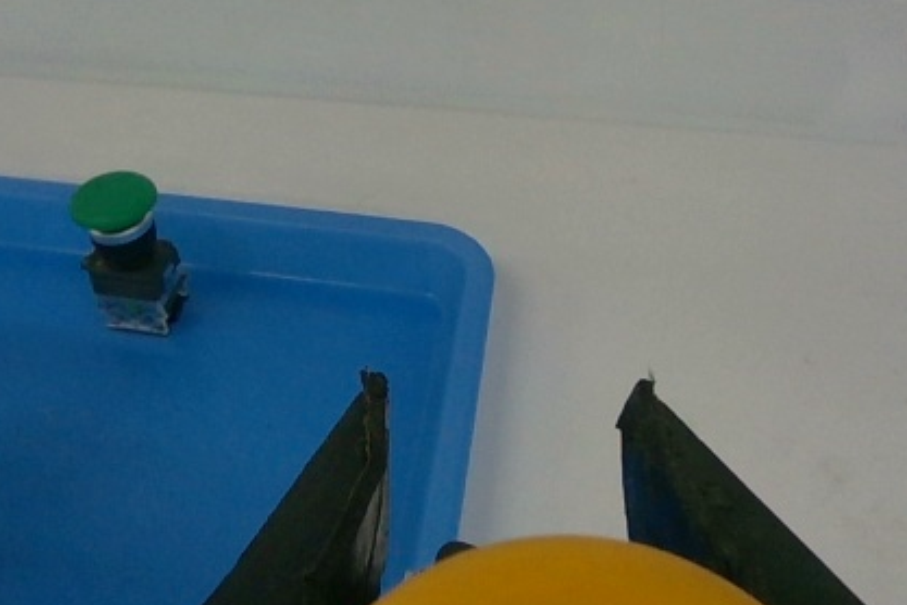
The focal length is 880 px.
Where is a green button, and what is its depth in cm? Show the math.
Location: (114, 201)
Edges: (70, 203), (153, 203)
Span in the image = 153 - 70 = 83 px
Physical span: about 3.6 cm
Depth = focal length * physical span / span in the image = 880 * 3.6 / 83 = 38.2 cm
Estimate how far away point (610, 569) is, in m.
0.067
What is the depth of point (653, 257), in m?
0.462
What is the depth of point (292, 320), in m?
0.424
